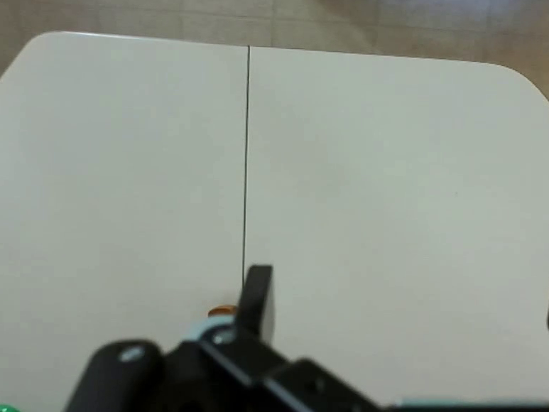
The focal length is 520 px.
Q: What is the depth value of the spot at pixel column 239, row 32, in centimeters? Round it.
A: Approx. 118 centimeters.
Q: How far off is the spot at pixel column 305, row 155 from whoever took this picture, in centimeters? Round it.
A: Approx. 47 centimeters.
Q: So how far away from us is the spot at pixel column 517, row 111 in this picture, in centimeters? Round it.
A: Approx. 40 centimeters.
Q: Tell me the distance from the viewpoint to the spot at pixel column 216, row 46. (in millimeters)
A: Approx. 475 millimeters.
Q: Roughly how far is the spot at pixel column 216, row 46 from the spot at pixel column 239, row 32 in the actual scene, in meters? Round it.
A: Approx. 0.75 meters.
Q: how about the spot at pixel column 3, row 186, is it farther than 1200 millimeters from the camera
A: No.
